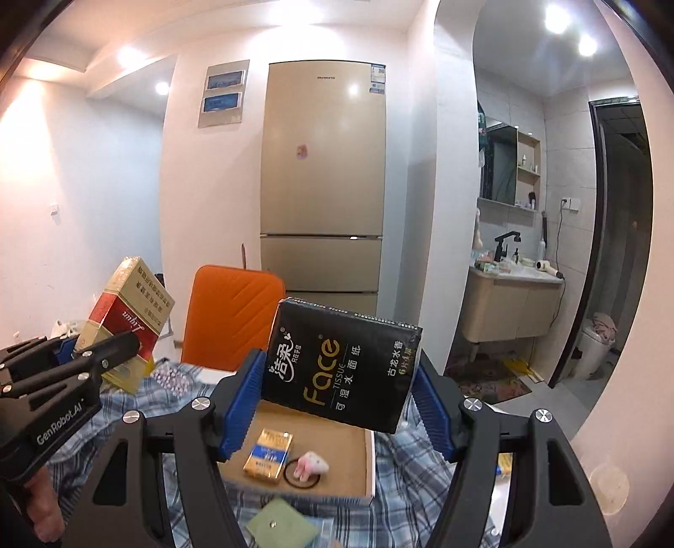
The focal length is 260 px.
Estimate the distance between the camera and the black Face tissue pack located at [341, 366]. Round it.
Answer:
10 cm
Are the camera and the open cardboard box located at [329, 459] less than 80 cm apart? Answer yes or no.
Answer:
Yes
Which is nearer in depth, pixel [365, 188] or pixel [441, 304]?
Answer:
Pixel [365, 188]
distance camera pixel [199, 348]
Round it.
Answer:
75 cm
